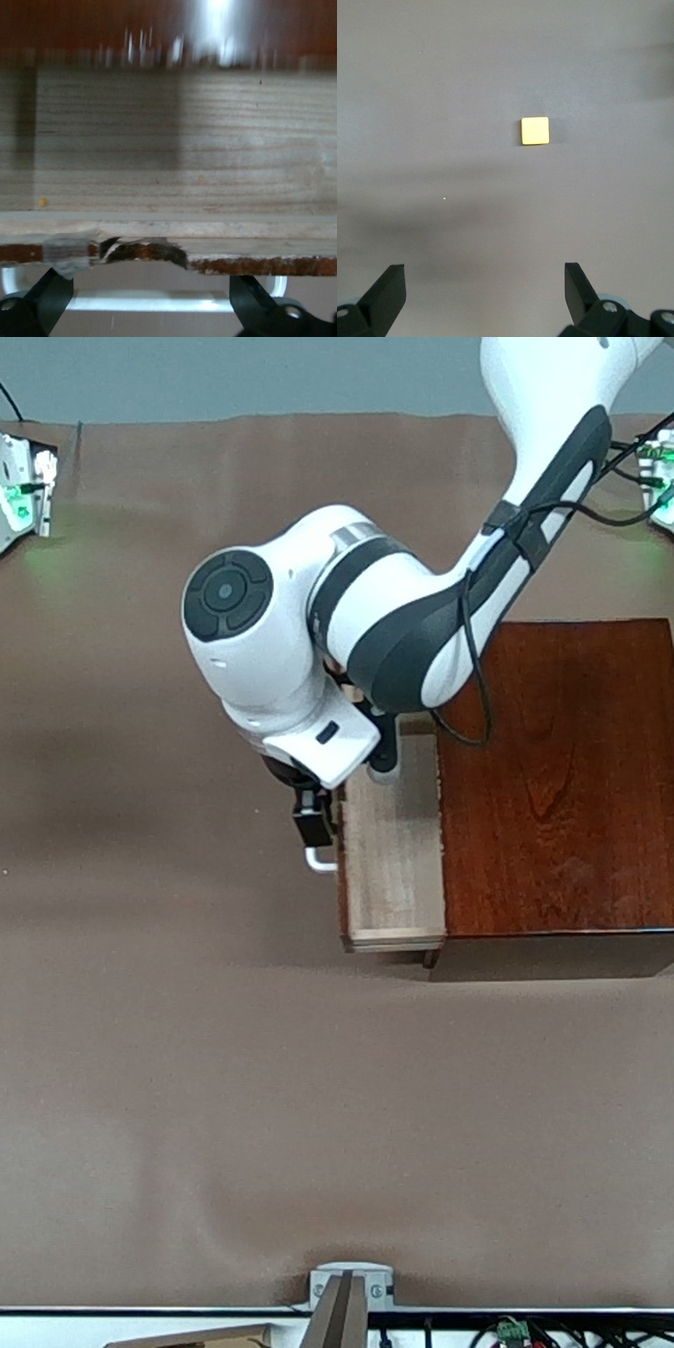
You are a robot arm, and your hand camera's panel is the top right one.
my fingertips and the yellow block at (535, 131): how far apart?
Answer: 370 millimeters in a straight line.
